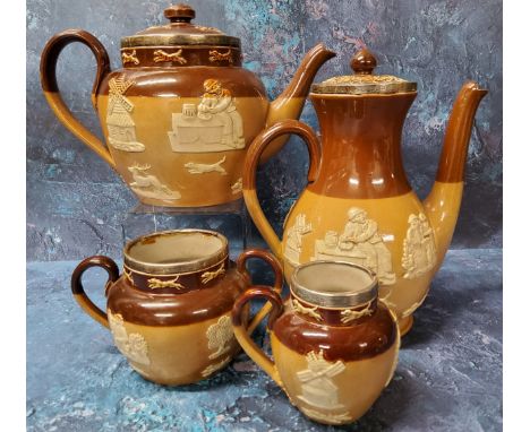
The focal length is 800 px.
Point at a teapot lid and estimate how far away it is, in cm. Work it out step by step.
Position in the image: (364, 79)
Edge pixels: (311, 86), (415, 83)
Size in pixels = √((415 − 311)² + (86 − 83)²) = 104 px
Physical size ≈ 7.0 cm
Depth = focal length × physical size ÷ size in pixels = 800 × 7.0 ÷ 104 = 53.8 cm
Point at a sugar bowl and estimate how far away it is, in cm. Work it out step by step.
Position in the image: (173, 302)
Edge pixels: (85, 311), (280, 288)
Size in pixels = √((280 − 85)² + (311 − 288)²) = 196 px
Physical size ≈ 13.4 cm
Depth = focal length × physical size ÷ size in pixels = 800 × 13.4 ÷ 196 = 54.7 cm
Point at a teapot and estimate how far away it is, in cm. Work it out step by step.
Position in the image: (368, 184)
Edge pixels: (359, 51), (402, 331)
Size in pixels = √((402 − 359)² + (331 − 51)²) = 283 px
Physical size ≈ 19.9 cm
Depth = focal length × physical size ÷ size in pixels = 800 × 19.9 ÷ 283 = 56.3 cm
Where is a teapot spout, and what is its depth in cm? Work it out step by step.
Position in the image: (453, 167)
Edge pixels: (437, 260), (469, 81)
Size in pixels = √((469 − 437)² + (260 − 81)²) = 182 px
Physical size ≈ 13.4 cm
Depth = focal length × physical size ÷ size in pixels = 800 × 13.4 ÷ 182 = 58.9 cm
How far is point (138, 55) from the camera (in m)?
0.603
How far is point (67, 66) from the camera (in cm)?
73.3
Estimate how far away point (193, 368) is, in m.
0.554
